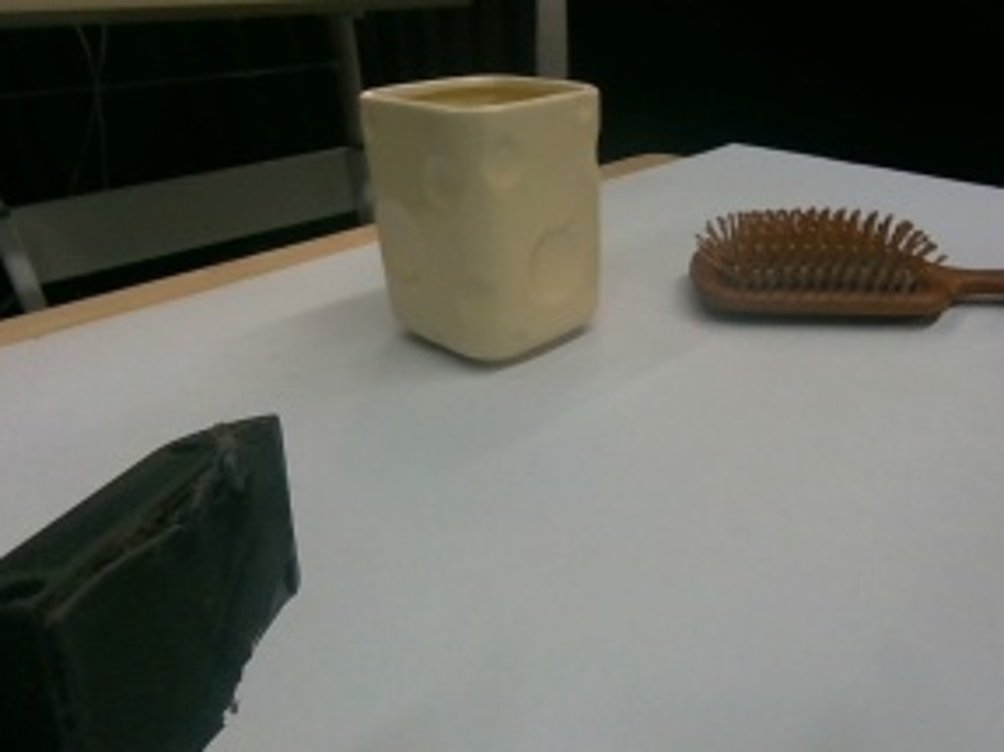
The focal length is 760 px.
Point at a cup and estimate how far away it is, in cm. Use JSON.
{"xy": [484, 211], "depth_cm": 29.9}
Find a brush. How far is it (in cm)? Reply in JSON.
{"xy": [886, 271], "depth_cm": 37.4}
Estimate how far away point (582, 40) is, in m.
1.496
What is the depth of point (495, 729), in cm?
18.2
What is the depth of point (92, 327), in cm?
38.6
